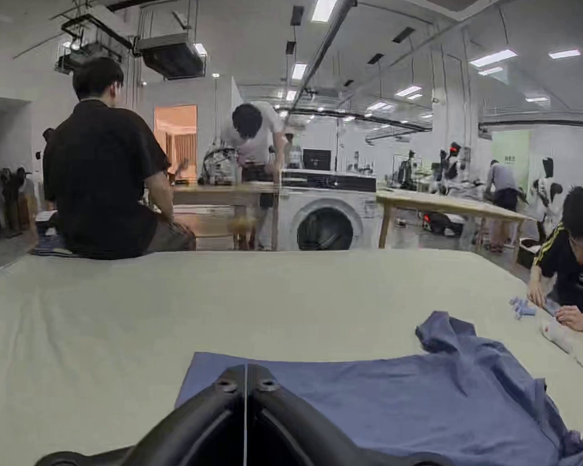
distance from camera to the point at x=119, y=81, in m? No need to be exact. approximately 0.75 metres
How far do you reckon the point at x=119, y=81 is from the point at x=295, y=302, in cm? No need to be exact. approximately 102 centimetres
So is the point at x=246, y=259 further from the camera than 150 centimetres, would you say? no
